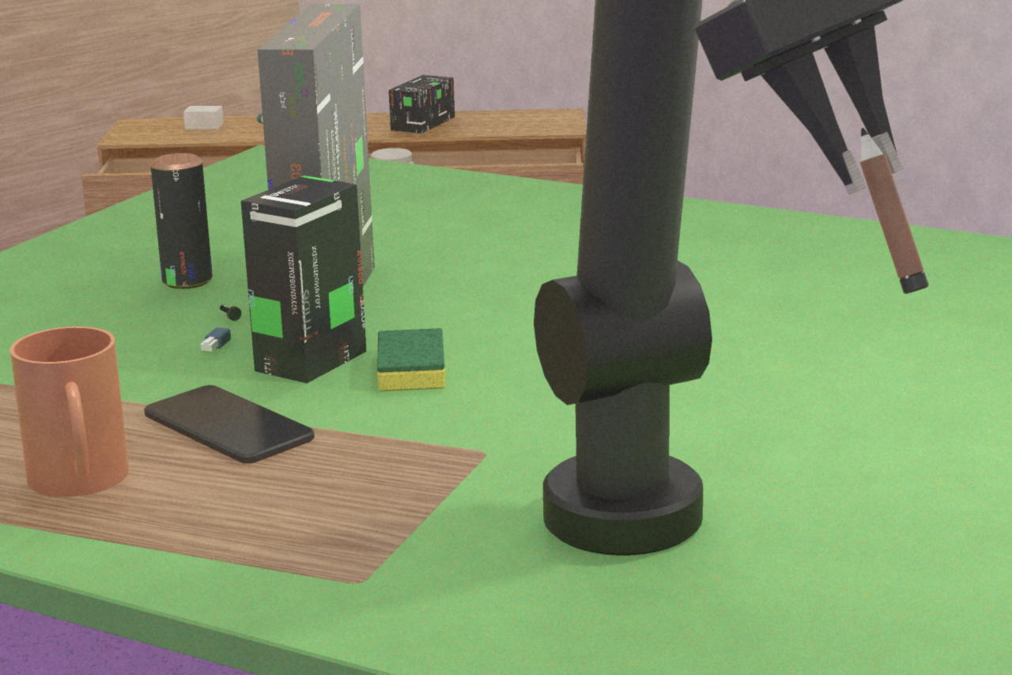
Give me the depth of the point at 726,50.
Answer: Approx. 1.01 m.
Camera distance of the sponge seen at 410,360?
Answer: Approx. 1.70 m.
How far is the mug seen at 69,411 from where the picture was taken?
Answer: Approx. 1.45 m.
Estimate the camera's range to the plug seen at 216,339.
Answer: Approx. 1.80 m.
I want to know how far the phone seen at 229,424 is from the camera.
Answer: Approx. 1.61 m.
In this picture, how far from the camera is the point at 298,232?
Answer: Approx. 1.67 m.
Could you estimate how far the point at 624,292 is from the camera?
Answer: Approx. 1.33 m.
